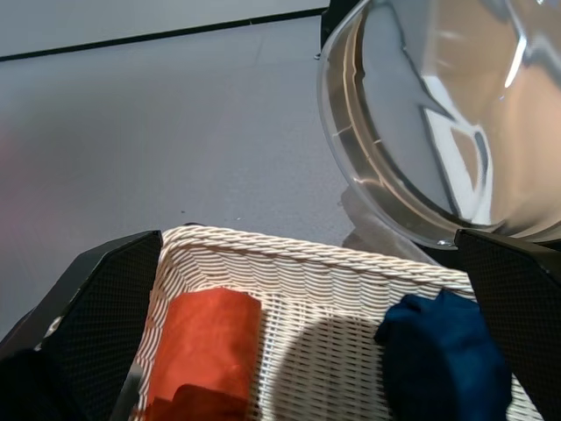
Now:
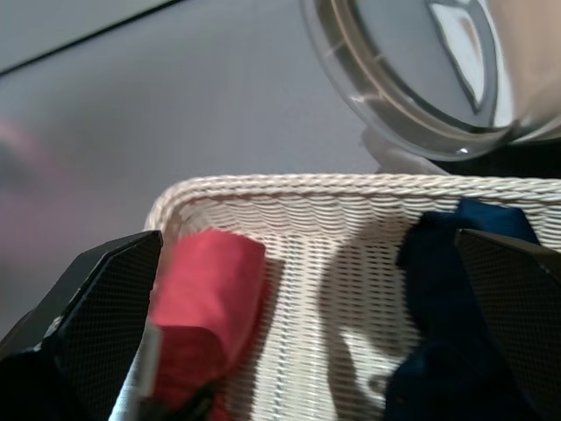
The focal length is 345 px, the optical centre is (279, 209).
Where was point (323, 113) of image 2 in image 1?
[307, 168]
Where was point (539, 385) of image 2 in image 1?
on the gripper
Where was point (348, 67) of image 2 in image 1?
[350, 145]
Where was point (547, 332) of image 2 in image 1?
on the gripper
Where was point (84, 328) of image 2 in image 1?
on the gripper
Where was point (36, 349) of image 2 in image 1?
on the gripper
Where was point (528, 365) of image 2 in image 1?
on the gripper
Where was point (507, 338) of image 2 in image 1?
on the gripper
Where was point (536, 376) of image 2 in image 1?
on the gripper
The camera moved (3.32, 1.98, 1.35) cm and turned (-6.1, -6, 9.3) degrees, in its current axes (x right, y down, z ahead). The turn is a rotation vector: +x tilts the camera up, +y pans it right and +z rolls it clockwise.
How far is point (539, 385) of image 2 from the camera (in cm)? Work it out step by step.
Same point in image 1: it moves with the camera, so can't triangulate
Depth by eye ~ 7.2 cm
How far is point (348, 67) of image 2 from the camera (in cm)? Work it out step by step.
Same point in image 1: (350, 145)
Lens distortion: small
With the camera's turn undone = (350, 145) rotated by (6.1, 6, -9.3) degrees = (376, 90)
Parallax in x = 376 - 348 = 28 px
Pixels from centre = 376 - 279 = 97 px
Depth = (focal length * move right - pixels from centre * move ahead) / parallax = (345 * 3.32 - 97 * 1.35) / 28 = (1145.4 - 130.95) / 28 = 1014.45 / 28 = 36.2 cm
